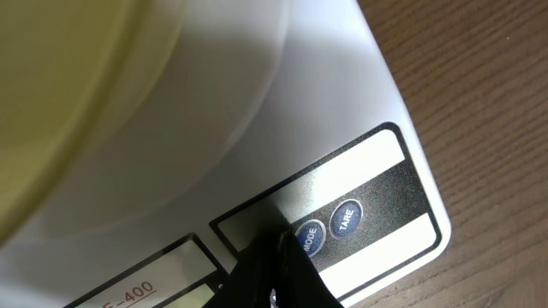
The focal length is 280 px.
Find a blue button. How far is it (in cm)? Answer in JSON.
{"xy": [345, 221], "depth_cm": 9.5}
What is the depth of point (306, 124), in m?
0.08
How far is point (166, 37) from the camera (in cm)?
6.6
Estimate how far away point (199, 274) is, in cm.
9.4
